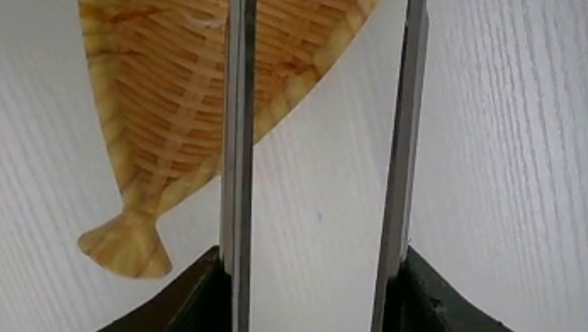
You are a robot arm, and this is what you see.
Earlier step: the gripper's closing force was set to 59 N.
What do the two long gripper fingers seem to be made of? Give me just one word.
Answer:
Metal
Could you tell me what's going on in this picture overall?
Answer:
A gripper with two long grey fingers is held over a pale surface with a fine streaky grain. Beneath it, partly hidden by one finger, is an orange-brown item with a woven-looking pattern, a braided-looking rim and a flared end. The rest of the visible surface is mostly bare.
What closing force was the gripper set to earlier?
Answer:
59 N
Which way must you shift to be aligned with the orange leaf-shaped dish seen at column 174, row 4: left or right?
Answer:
Left, no doubt.
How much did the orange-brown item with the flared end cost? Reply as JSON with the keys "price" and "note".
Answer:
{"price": null, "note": "The price can't be told from the photo."}
